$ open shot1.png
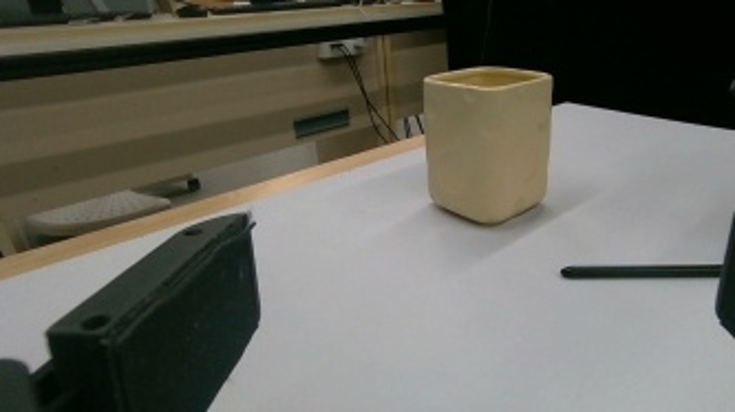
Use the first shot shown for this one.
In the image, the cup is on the right.
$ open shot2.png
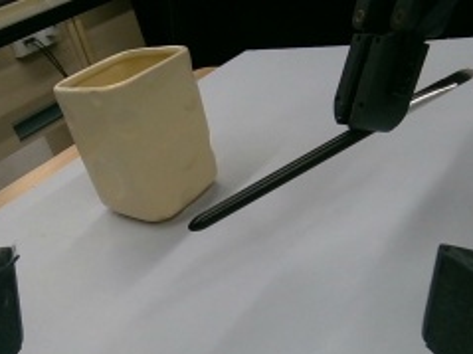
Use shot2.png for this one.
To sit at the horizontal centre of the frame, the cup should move right.
